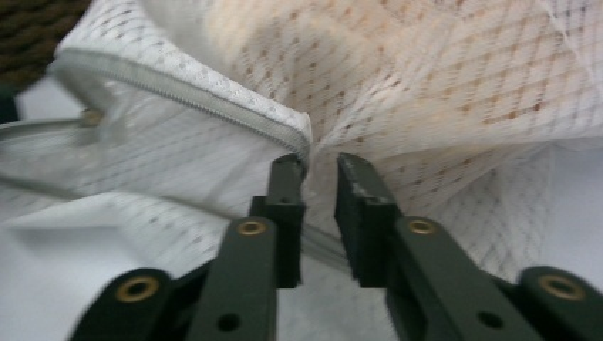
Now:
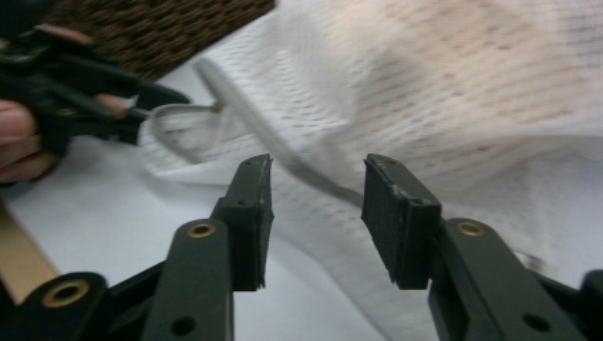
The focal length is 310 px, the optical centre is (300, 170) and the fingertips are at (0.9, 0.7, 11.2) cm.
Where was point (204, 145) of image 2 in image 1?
[74, 174]
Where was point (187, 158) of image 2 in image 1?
[52, 194]
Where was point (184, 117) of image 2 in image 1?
[36, 139]
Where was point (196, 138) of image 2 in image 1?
[59, 167]
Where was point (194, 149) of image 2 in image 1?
[60, 182]
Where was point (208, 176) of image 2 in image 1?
[89, 215]
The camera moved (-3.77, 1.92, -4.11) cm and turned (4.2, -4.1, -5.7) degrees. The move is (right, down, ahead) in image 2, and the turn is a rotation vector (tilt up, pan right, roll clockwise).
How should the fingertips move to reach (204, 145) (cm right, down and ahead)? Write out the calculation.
Match in image 1: (74, 174)
Lens distortion: small
Without the rotation = (74, 174) rotated by (-4.2, 4.1, 5.7) degrees = (106, 176)
Shift in x = 106 − 204 = -98 px
Pixels from centre = 106 − 300 = -194 px
Depth = (focal length × move right − pixels from centre × move ahead) / shift = (310 × (-3.77) − (-194) × (-4.11)) / (-98) = (-1168.7 − 797.34) / (-98) = -1966.04 / (-98) = 20.1 cm
Right of the camera = (x − centre x) × depth / focal length = (204 − 300) × 20.1 / 310 = -6.2 cm
Down from the camera = (y − centre y) × depth / focal length = (145 − 170) × 20.1 / 310 = -1.6 cm
From the fingertips = (right, down, depth) − fingertips = (-6.2, -1.6, 20.1) − (0.9, 0.7, 11.2) = (-7.1, -2.3, 8.9) cm
Is that point where the fingertips would close? no
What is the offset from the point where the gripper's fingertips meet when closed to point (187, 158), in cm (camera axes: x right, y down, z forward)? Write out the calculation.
Match in image 1: (52, 194)
Lens distortion: small
Without the rotation = (52, 194) rotated by (-4.2, 4.1, 5.7) degrees = (83, 193)
Shift in x = 83 − 187 = -104 px
Pixels from centre = 83 − 300 = -217 px
Depth = (focal length × move right − pixels from centre × move ahead) / shift = (310 × (-3.77) − (-217) × (-4.11)) / (-104) = (-1168.7 − 891.87) / (-104) = -2060.57 / (-104) = 19.8 cm
Right of the camera = (x − centre x) × depth / focal length = (187 − 300) × 19.8 / 310 = -7.2 cm
Down from the camera = (y − centre y) × depth / focal length = (158 − 170) × 19.8 / 310 = -0.8 cm
From the fingertips = (right, down, depth) − fingertips = (-7.2, -0.8, 19.8) − (0.9, 0.7, 11.2) = (-8.1, -1.5, 8.6) cm
Is that point where the fingertips would close? no
